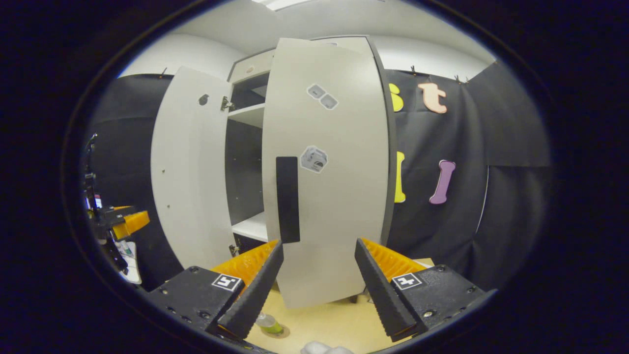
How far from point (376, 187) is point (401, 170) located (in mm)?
591

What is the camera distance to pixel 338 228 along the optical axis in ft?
1.043

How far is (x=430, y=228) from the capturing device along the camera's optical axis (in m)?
0.758

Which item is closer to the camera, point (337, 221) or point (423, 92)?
point (337, 221)

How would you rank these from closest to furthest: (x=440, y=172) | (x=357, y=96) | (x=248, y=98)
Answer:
(x=357, y=96) < (x=248, y=98) < (x=440, y=172)

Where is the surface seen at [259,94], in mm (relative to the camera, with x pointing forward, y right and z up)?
(567, -245, 429)

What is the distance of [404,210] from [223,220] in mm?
913

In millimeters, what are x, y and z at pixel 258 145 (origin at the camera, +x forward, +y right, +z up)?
(636, -245, 173)

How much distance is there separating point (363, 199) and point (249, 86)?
23.39 inches

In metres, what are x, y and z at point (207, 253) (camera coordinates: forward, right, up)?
(0.365, -0.350, -0.268)

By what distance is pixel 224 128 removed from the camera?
1.408ft

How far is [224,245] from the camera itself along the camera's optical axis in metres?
0.450

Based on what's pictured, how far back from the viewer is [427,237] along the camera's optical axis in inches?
30.22

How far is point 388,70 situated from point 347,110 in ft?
2.918

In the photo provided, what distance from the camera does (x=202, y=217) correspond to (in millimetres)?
370

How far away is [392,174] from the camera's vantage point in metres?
0.314

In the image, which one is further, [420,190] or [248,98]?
[420,190]

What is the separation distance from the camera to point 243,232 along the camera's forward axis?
0.484m

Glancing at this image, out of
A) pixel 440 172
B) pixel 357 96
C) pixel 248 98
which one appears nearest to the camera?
pixel 357 96

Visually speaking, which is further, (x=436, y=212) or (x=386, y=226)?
(x=436, y=212)

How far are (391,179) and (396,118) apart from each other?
0.668 meters

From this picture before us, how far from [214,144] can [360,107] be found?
0.429m

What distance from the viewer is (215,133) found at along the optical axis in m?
0.399
